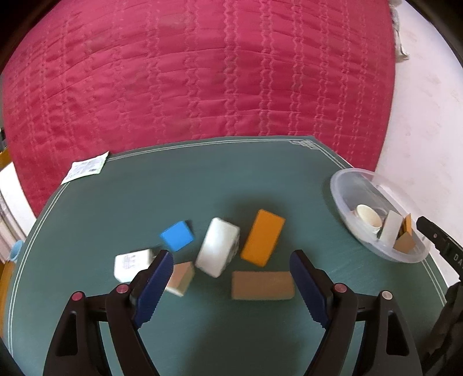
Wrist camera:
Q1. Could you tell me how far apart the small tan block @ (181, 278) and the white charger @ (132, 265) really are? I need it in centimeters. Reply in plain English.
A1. approx 5.7 cm

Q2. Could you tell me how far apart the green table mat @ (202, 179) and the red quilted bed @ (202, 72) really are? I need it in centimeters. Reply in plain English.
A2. approx 29.9 cm

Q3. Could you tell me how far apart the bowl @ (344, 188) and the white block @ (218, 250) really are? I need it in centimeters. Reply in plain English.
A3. approx 25.2 cm

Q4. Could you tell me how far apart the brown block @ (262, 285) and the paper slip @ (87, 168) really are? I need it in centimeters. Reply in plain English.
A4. approx 50.5 cm

